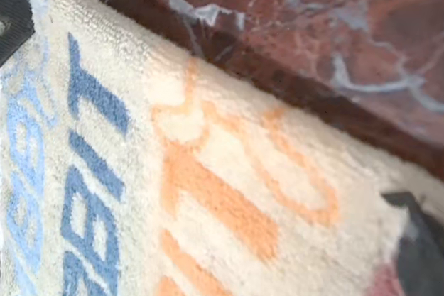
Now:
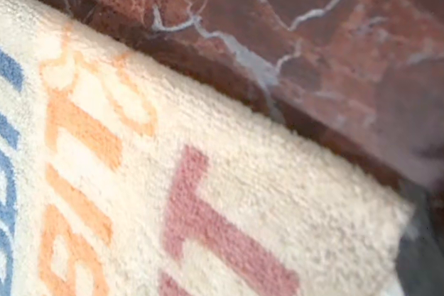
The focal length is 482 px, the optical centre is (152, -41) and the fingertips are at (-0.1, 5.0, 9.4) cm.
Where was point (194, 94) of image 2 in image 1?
[396, 179]
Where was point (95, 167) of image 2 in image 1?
[234, 250]
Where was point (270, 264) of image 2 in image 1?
out of view
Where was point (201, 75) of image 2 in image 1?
[418, 158]
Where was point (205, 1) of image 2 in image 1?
[434, 58]
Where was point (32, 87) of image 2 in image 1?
[141, 134]
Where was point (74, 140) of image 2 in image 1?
[203, 210]
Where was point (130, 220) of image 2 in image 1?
out of view
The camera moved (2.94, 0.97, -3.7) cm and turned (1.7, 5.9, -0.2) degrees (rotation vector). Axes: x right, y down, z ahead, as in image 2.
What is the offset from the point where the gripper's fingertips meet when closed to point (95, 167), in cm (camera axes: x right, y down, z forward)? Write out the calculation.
Same point in image 1: (234, 250)
Lens distortion: small
Without the rotation = (234, 250) rotated by (-1.7, -5.9, 0.2) degrees = (184, 266)
Shift in y = 266 - 167 = 99 px
Pixels from centre = 266 - (-41) = 307 px
Depth = (focal length * move down - pixels from centre * move ahead) / shift = (482 * 0.97 - 307 * (-3.7)) / 99 = (467.54 - (-1135.9)) / 99 = 1603.44 / 99 = 16.2 cm
Right of the camera ~ -1.9 cm
Down from the camera ~ 6.6 cm
From the fingertips = (right, down, depth) - fingertips = (-1.9, 6.6, 16.2) - (-0.1, 5.0, 9.4) = (-1.8, 1.6, 6.8) cm
Between the fingers? no
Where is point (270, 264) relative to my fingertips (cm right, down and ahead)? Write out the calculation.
Same point in image 1: out of view, so can't triangulate
Depth ~ 11.9 cm
Right of the camera ~ 2.9 cm
Down from the camera ~ 7.1 cm
From the fingertips = (right, down, depth) - fingertips = (2.9, 7.1, 11.9) - (-0.1, 5.0, 9.4) = (3.0, 2.1, 2.5) cm
Between the fingers? no
